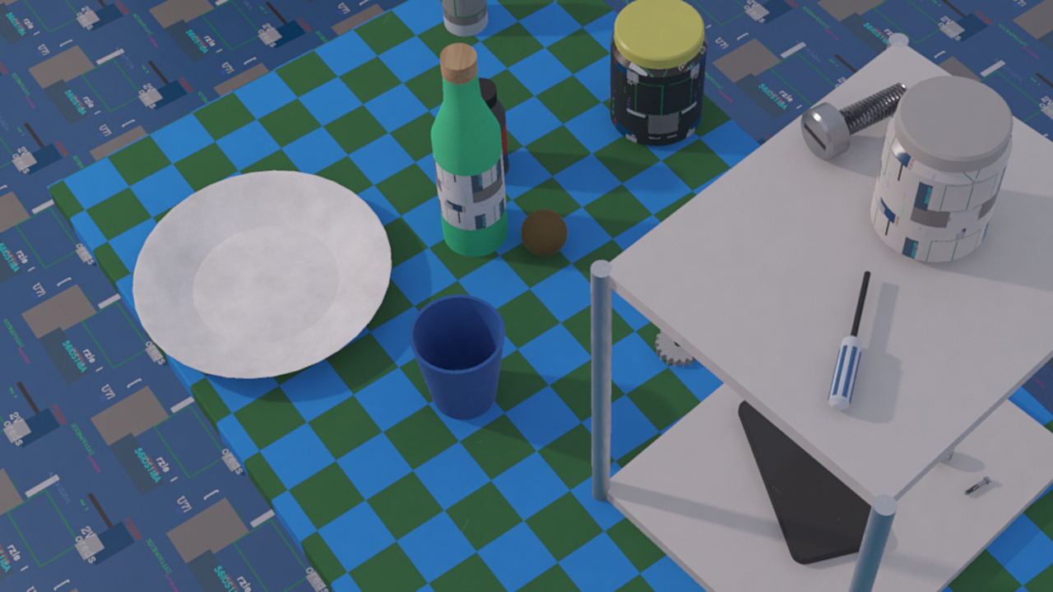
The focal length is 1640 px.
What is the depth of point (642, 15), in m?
1.513
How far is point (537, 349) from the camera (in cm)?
144.6
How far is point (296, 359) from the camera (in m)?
1.427
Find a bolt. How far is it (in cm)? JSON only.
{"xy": [839, 125], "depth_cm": 112.9}
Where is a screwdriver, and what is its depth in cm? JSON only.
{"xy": [848, 358], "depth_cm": 104.3}
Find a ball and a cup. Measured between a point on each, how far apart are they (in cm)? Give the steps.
Ball: at (544, 233), depth ≈ 147.4 cm
Cup: at (458, 347), depth ≈ 141.6 cm
Offset across the image ≈ 12.5 cm
Depth offset = 147.4 - 141.6 = 5.8 cm
Straight-line distance = sqrt(offset across the image^2 + depth offset^2) = sqrt(12.5^2 + 5.8^2) = 13.8 cm
